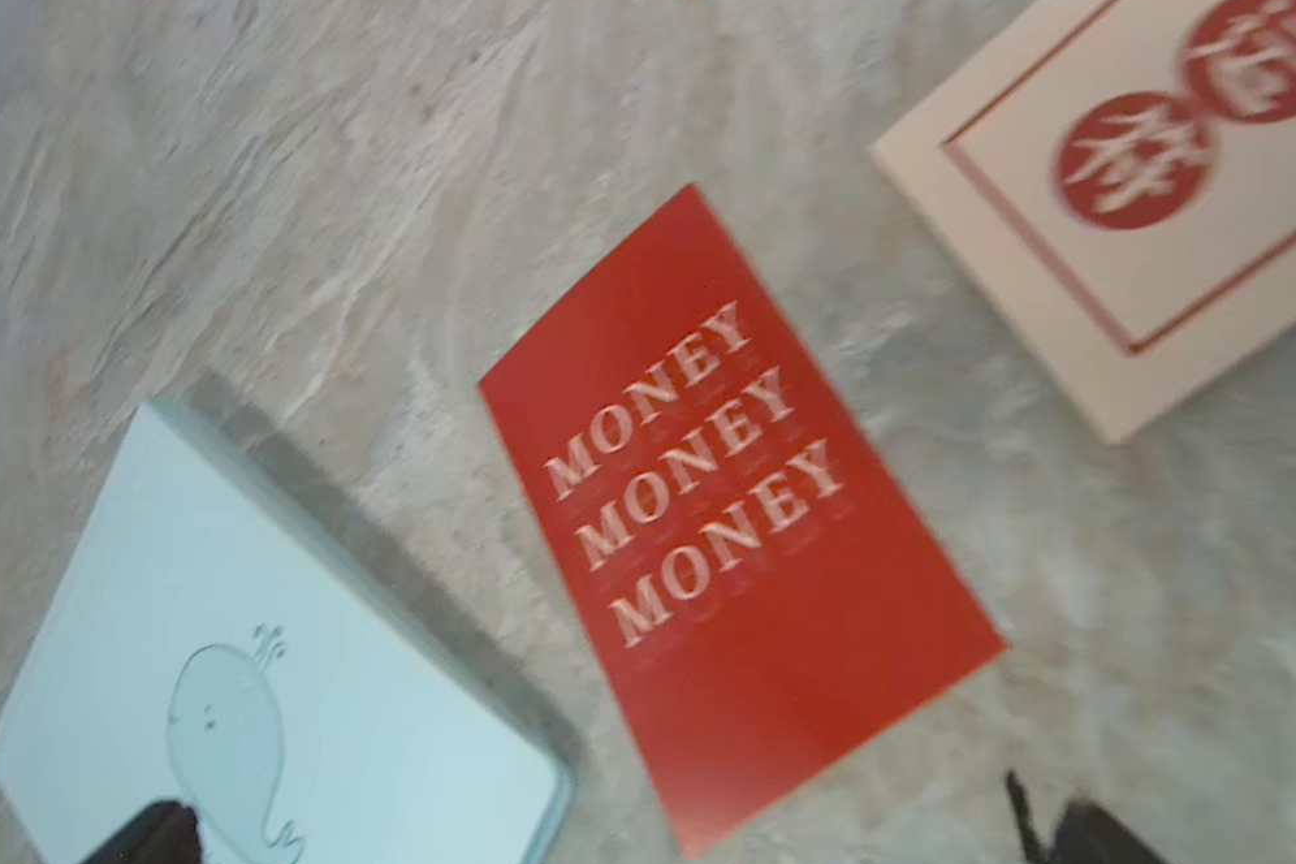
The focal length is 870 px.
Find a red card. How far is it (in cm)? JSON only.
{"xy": [776, 601], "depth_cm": 21.9}
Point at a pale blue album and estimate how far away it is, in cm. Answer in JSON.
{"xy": [229, 678], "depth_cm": 29.2}
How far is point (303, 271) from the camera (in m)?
0.346
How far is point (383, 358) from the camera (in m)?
0.312
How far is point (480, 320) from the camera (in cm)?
29.2
